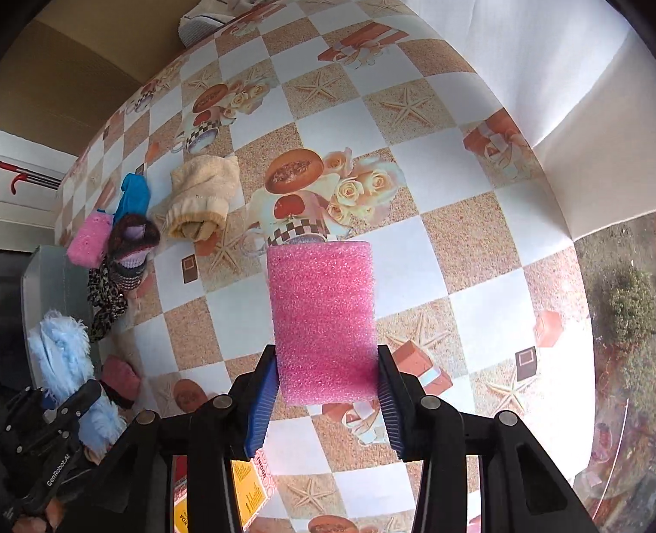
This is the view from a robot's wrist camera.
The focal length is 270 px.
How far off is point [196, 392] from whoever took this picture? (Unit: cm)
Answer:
About 22.2 cm.
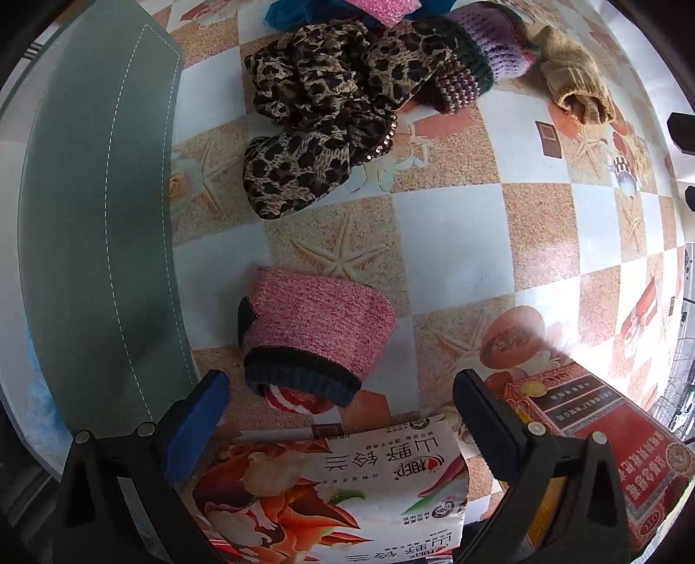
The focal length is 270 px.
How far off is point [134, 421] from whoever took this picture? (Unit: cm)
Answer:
About 8.3 cm.
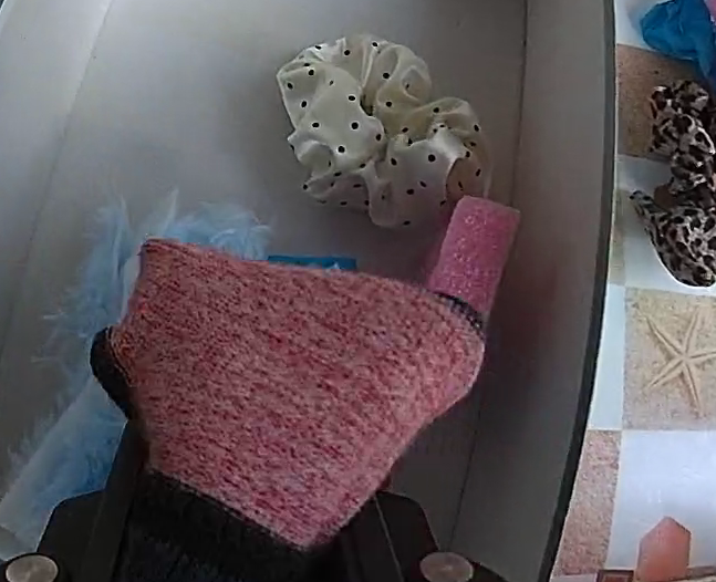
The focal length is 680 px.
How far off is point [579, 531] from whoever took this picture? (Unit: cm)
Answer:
About 27.2 cm.
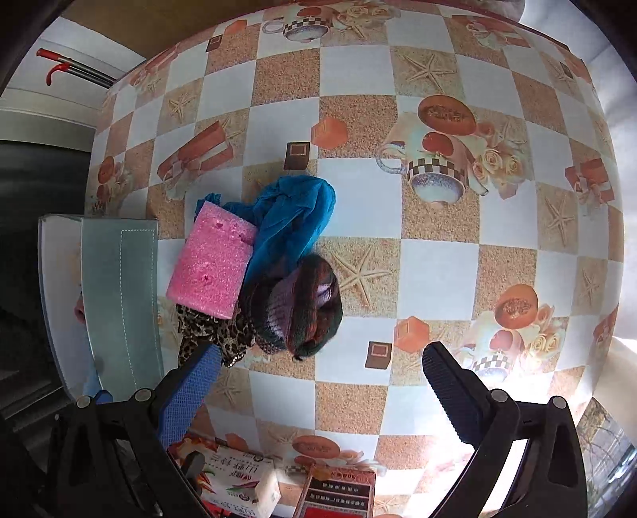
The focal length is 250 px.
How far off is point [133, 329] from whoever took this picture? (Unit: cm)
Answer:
About 19.5 cm.
